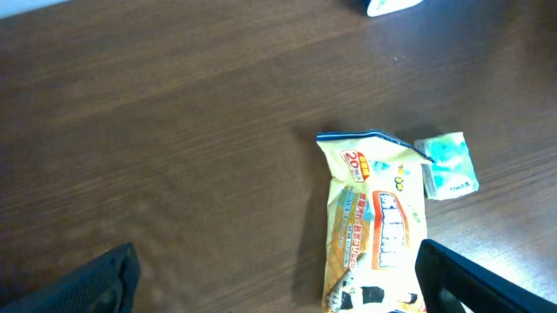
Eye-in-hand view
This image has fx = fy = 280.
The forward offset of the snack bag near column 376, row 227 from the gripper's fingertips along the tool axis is 16.1 cm.
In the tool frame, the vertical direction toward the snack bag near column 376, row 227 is down.
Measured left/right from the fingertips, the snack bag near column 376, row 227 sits 10.1 cm right.
